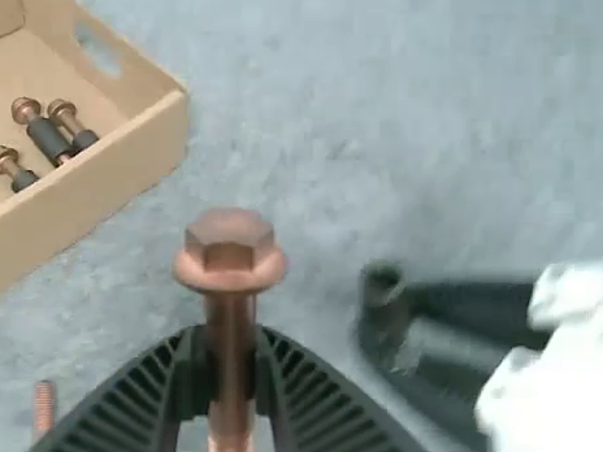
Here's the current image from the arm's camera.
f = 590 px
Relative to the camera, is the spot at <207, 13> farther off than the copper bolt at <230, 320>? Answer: yes
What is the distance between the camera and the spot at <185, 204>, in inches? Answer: approximately 15.5 in
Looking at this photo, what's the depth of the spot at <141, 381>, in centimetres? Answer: approximately 10.9 cm
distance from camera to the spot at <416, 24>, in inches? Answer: approximately 21.4 in
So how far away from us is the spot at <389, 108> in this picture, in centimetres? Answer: approximately 47.7 cm
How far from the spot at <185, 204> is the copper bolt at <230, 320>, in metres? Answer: approximately 0.289 m
